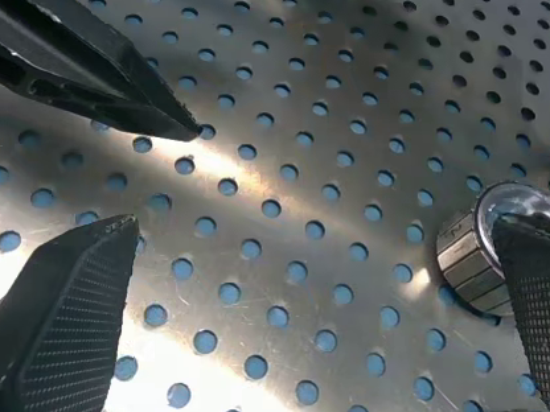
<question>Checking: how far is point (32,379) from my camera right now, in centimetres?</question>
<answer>approximately 6.2 centimetres</answer>
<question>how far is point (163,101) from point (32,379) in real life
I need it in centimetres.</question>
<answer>approximately 8.1 centimetres</answer>
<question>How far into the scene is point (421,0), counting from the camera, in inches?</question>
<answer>approximately 9.7 inches</answer>
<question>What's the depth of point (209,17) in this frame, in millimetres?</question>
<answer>approximately 202 millimetres</answer>
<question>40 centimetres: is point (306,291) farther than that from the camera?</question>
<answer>no</answer>
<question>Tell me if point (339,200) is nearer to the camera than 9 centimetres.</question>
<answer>no</answer>
